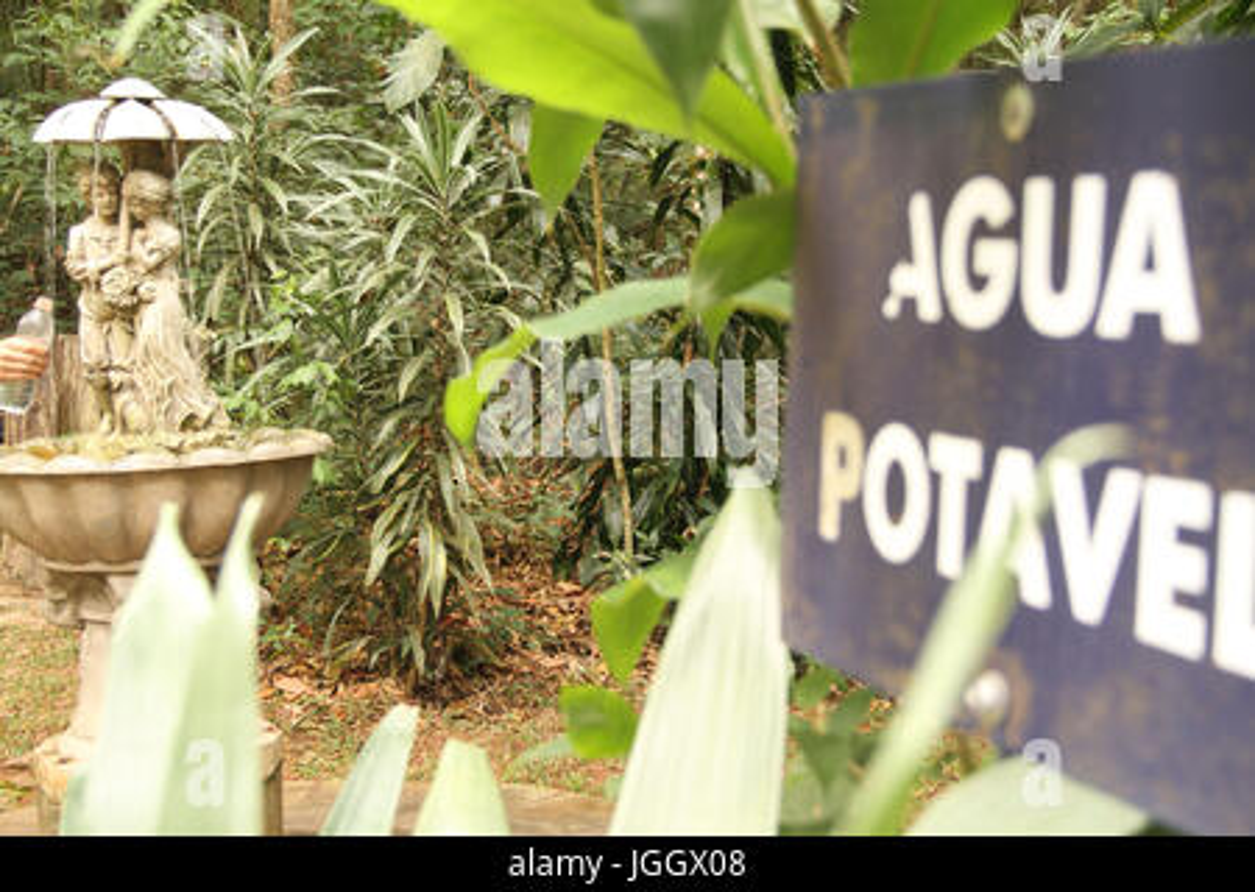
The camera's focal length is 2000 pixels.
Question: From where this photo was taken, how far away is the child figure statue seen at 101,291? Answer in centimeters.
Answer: About 382.3 cm.

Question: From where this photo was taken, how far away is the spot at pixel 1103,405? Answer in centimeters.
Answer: About 128.6 cm.

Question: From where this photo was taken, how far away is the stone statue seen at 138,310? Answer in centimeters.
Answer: About 385.3 cm.

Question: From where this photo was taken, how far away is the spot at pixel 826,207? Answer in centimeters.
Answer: About 137.7 cm.

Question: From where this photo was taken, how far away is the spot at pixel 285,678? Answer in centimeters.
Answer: About 431.0 cm.

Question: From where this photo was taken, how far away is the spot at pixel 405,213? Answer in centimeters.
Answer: About 394.0 cm.

